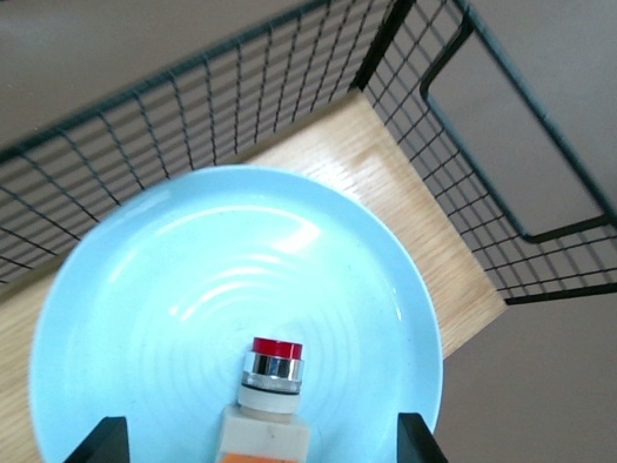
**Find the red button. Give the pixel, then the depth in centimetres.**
[263, 437], 22.8 cm

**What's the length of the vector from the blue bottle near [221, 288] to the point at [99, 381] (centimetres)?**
I don't see the blue bottle anywhere in the frame.

